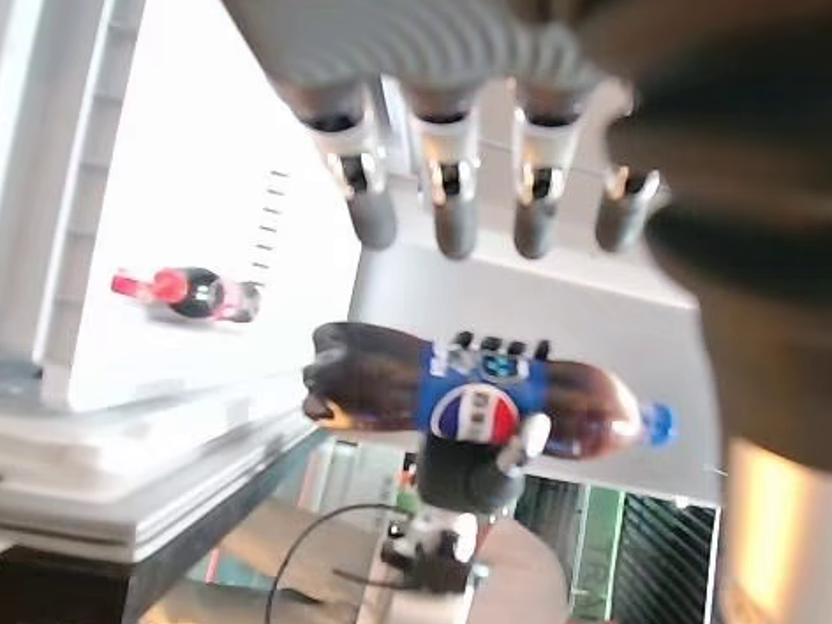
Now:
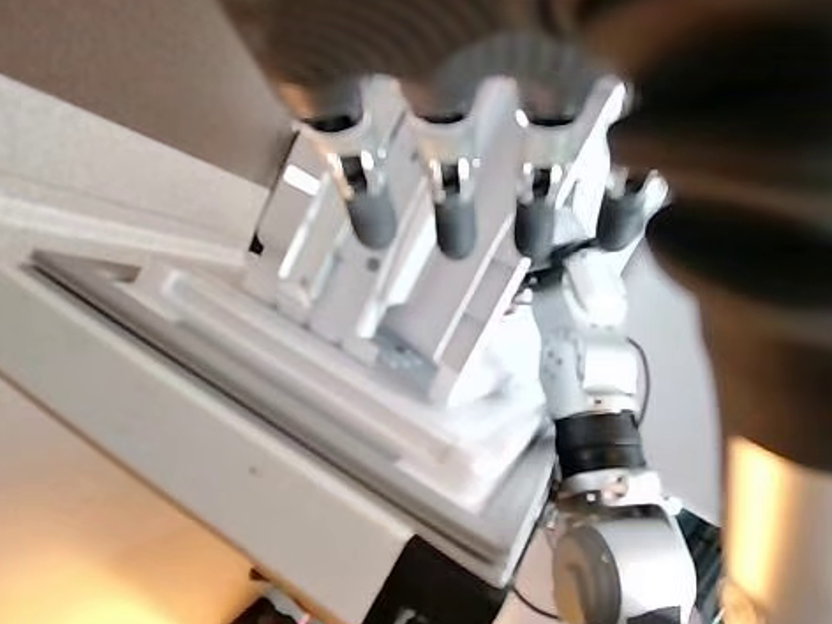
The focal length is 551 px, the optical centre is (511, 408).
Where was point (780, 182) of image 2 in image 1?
on the gripper
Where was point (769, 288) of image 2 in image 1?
on the gripper
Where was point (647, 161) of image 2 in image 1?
on the gripper
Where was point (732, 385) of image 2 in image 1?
on the gripper
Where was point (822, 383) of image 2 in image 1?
on the gripper
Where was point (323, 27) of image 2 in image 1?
on the gripper
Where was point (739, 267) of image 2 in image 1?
on the gripper
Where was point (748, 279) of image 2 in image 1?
on the gripper
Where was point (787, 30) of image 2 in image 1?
on the gripper
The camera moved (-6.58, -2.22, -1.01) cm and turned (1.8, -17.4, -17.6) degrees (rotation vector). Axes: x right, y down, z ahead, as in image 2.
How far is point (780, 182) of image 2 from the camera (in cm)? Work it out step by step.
In image 1: it moves with the camera, so can't triangulate
Depth by eye ≈ 5.5 cm
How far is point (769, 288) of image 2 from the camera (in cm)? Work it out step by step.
In image 1: it moves with the camera, so can't triangulate
Depth by eye ≈ 6.2 cm
